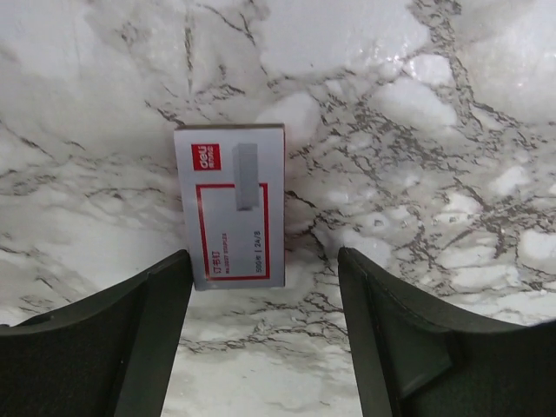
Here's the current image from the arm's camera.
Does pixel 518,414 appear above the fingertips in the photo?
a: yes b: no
b
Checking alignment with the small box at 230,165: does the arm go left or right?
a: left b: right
a
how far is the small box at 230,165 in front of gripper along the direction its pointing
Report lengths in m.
0.013 metres
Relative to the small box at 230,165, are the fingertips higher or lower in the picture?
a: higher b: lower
b
